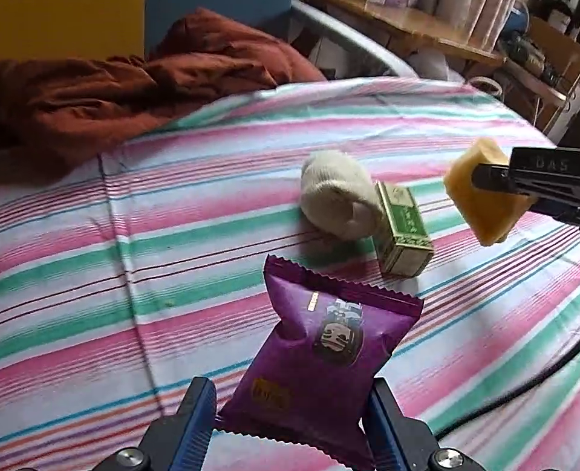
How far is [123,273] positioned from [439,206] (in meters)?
0.28

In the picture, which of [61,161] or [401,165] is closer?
[61,161]

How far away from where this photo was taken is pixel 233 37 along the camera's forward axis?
1.791ft

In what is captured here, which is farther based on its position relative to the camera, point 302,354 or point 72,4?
point 72,4

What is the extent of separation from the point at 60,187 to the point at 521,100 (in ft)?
6.86

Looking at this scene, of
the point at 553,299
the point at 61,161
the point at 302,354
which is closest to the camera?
the point at 302,354

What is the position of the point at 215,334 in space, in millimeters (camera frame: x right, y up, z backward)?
(-42, -55, -199)

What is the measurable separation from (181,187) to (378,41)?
0.84m

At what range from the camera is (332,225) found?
25.2 centimetres

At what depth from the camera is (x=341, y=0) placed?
0.93 meters

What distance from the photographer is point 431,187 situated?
0.35 metres

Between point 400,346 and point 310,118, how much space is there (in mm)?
263

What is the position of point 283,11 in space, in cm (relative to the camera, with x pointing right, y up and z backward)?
(-1.4, 58.4, -83.7)

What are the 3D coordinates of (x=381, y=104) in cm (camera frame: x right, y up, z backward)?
(11.8, 17.5, -45.8)

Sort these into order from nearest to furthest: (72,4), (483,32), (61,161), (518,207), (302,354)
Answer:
(302,354) → (518,207) → (61,161) → (72,4) → (483,32)

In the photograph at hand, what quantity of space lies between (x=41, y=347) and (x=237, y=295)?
122mm

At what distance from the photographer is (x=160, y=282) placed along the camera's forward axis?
214 mm

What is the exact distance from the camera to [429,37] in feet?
2.73

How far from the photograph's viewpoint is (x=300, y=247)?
259 millimetres

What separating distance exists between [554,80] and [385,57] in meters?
1.24

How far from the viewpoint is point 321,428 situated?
10.1 centimetres

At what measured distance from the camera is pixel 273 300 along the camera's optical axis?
12.4 centimetres

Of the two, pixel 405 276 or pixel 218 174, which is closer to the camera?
pixel 405 276
